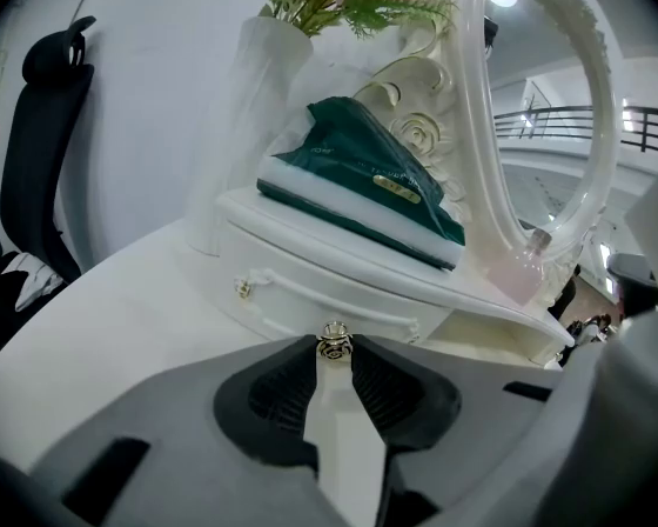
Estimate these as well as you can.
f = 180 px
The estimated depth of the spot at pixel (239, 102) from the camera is 0.108 meters.
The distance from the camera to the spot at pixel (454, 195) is 0.193 meters.
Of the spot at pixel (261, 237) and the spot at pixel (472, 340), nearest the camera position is the spot at pixel (261, 237).
